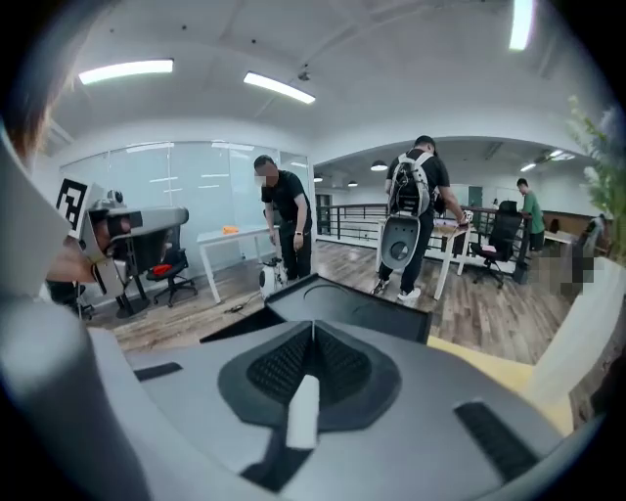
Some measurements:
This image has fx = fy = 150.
Which one's nearer, the spot at pixel (200,221) or the spot at pixel (374,282)?
A. the spot at pixel (200,221)
B. the spot at pixel (374,282)
Answer: B.
Estimate the distance between the camera and the spot at pixel (264,246).
A. 20.9 ft
B. 45.5 ft
C. 9.6 ft
D. 4.4 ft
Answer: C.
Kindly provide the distance between the spot at pixel (374,282) and the spot at pixel (287,192).
A. 4.7 ft
B. 1.6 ft
C. 2.7 ft
Answer: A.
In this picture, how far from the camera is the spot at pixel (287,192)?
A. 4.2 ft
B. 8.8 ft
Answer: A.
Q: distance between the spot at pixel (415,302) and the spot at pixel (361,136)?
A. 4.9 ft
B. 20.7 ft
C. 10.0 ft
Answer: C.
